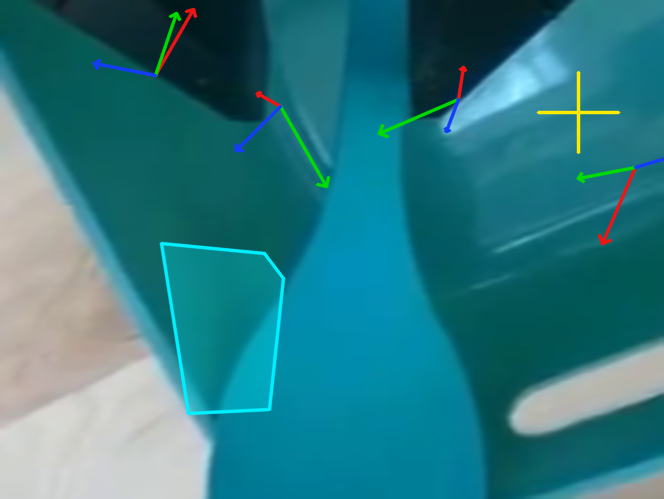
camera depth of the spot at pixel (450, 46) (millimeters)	81
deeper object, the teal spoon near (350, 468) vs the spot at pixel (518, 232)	spot at pixel (518, 232)
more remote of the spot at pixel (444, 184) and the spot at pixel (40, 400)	spot at pixel (40, 400)
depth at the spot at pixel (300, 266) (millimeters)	114
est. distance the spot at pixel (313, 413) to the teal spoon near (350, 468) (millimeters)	8
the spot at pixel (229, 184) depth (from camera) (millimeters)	140
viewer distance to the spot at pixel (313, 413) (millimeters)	112
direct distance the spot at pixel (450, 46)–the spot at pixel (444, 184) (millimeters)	80
